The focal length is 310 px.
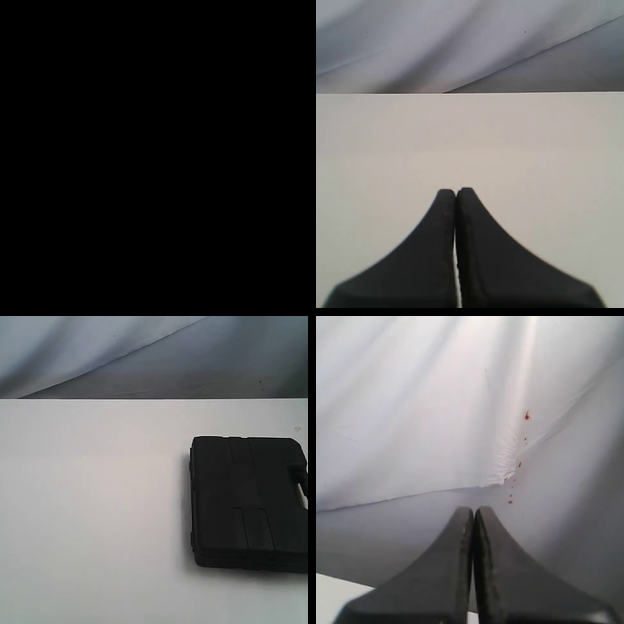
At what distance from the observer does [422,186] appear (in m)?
0.42

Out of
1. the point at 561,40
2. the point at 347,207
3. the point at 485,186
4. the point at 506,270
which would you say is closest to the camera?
the point at 506,270

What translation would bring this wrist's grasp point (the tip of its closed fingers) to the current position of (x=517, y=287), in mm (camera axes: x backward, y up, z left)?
(64, 3, -13)

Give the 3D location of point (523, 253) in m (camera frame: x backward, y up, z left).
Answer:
(-0.075, -0.023, -0.012)

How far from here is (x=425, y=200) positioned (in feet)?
1.30

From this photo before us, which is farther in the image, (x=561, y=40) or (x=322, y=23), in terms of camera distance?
(x=561, y=40)

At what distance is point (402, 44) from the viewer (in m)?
0.85

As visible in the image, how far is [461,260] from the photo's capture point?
0.10 m

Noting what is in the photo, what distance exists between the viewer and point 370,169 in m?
0.45

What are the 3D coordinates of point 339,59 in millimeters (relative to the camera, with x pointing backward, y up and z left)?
(-863, 265, 364)

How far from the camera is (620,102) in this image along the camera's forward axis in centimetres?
63.9

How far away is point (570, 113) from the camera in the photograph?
1.965ft

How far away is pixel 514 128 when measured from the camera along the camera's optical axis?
0.55m

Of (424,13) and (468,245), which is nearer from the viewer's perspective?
(468,245)

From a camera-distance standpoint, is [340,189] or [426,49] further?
[426,49]

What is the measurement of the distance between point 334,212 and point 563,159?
0.32m

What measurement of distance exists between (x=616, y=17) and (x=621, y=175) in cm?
60.9

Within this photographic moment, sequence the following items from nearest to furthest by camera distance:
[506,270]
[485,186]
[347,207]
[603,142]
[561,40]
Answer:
[506,270] < [347,207] < [485,186] < [603,142] < [561,40]

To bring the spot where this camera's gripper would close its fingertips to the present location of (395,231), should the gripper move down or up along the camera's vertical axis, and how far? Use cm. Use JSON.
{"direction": "down", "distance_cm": 6.0}

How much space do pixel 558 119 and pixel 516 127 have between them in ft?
0.28

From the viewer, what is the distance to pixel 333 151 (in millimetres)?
487

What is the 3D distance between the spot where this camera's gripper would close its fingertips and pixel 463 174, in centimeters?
31.9

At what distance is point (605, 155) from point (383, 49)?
646 millimetres

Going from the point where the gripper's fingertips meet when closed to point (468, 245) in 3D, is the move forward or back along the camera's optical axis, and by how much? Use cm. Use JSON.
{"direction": "back", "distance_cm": 4.2}

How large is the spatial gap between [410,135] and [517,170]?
192 millimetres

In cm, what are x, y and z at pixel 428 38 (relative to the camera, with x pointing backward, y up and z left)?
(-84.8, 31.7, 11.3)

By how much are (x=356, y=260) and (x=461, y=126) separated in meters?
0.30
